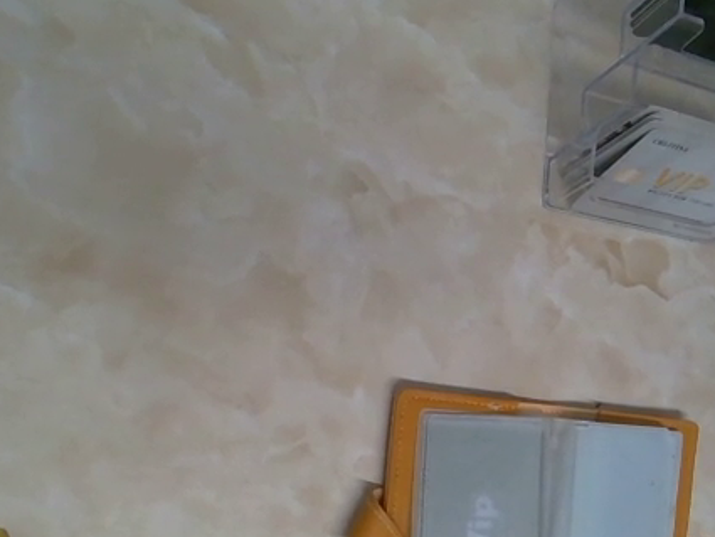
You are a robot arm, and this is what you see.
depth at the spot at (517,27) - 31.3 centimeters.
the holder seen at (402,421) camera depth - 26.4 centimeters.
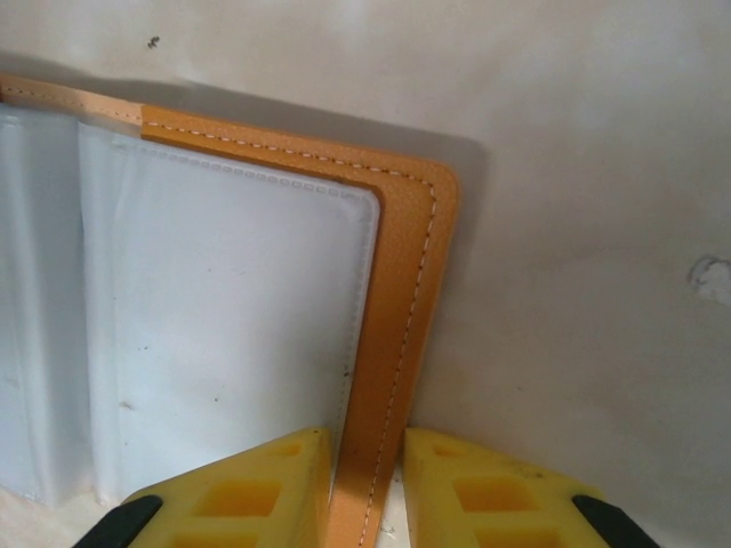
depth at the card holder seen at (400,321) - 7.8 centimeters.
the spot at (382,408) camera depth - 8.5 centimeters.
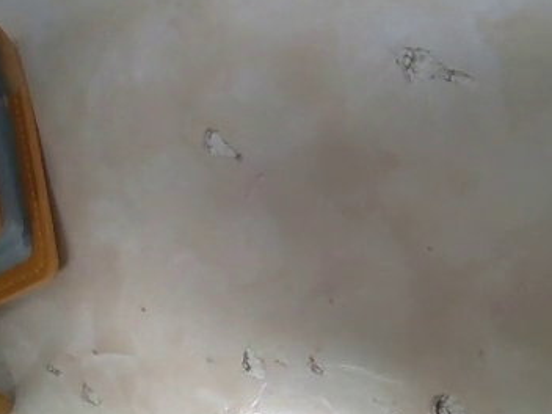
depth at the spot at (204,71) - 15.6 centimeters.
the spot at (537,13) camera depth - 12.1 centimeters.
